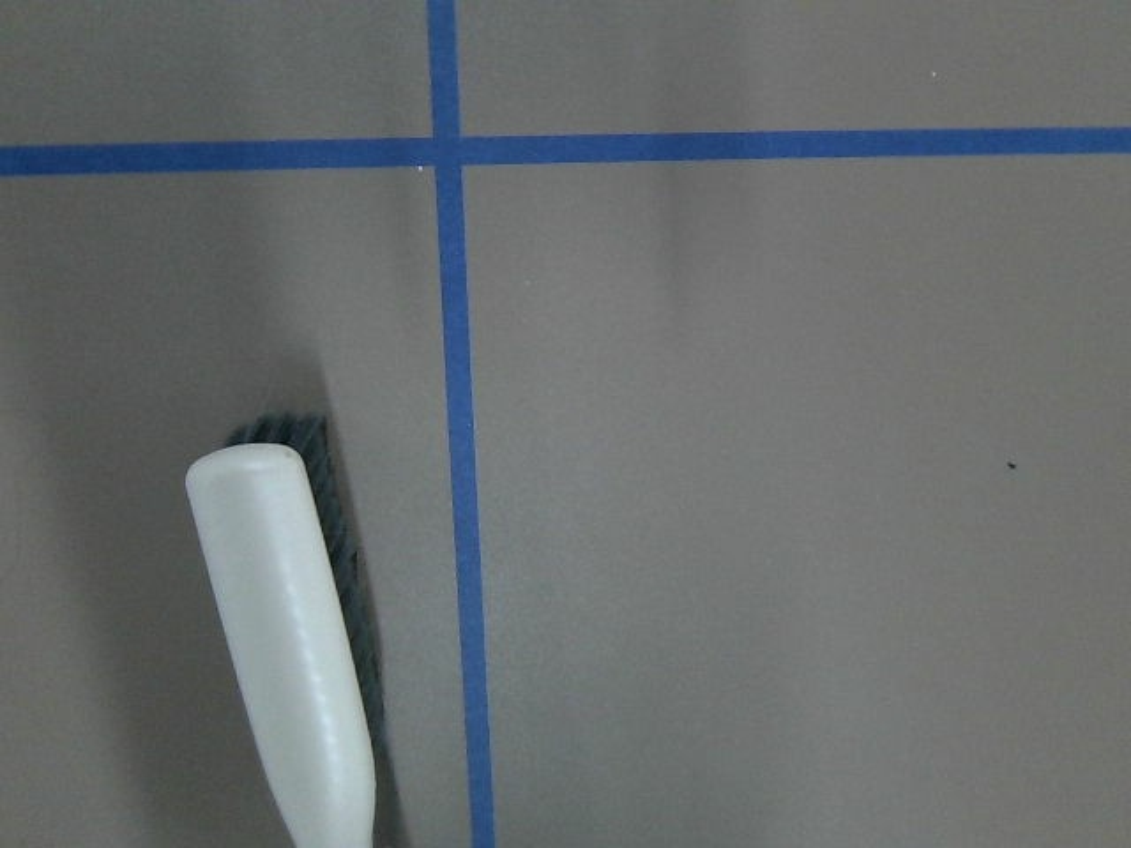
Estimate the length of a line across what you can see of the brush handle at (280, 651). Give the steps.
True size ≈ 3.7 cm
Edge pixels: (234, 663), (345, 635)
Size in the image = √((345 - 234)² + (663 - 635)²) = 114 px
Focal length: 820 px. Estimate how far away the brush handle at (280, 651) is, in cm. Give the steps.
Distance = focal length × true size / size in the image = 820 × 3.7 / 114 = 26.6 cm
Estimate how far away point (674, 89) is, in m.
0.309
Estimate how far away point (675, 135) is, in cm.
31.2
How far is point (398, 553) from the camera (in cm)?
33.0
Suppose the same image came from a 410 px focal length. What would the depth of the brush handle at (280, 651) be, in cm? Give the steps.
Distance = focal length × true size / size in the image = 410 × 3.7 / 114 = 13.3 cm
